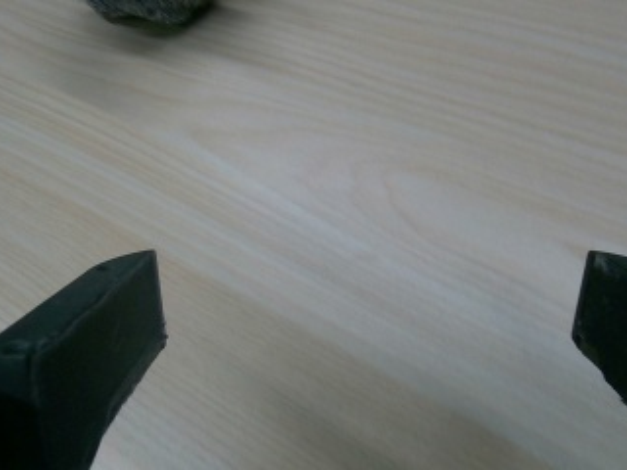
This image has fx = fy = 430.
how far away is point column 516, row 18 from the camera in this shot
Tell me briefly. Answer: Around 0.211 m.
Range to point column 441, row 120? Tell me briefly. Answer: It's about 0.181 m away.
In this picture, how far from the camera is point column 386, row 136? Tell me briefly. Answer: Roughly 0.180 m.
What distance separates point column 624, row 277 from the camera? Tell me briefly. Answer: Approximately 0.072 m.
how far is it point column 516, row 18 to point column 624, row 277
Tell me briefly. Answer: approx 0.188 m
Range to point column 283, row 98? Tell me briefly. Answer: Depth: 0.198 m.
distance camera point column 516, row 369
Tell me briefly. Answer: The camera is 0.126 m from point column 516, row 369.
